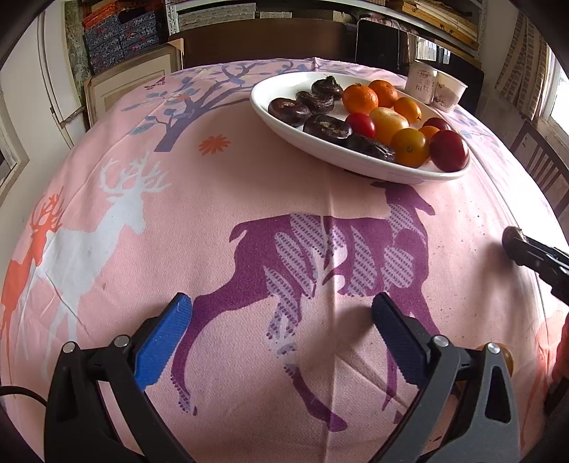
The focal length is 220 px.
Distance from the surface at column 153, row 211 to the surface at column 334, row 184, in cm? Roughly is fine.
~14 centimeters
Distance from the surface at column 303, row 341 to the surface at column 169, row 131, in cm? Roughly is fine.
~26 centimeters
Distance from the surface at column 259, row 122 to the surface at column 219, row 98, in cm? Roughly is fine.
~11 centimeters
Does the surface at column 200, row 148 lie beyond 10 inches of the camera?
No
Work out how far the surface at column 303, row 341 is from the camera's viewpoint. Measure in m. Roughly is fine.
~0.10 meters
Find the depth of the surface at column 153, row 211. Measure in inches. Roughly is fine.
~6 inches
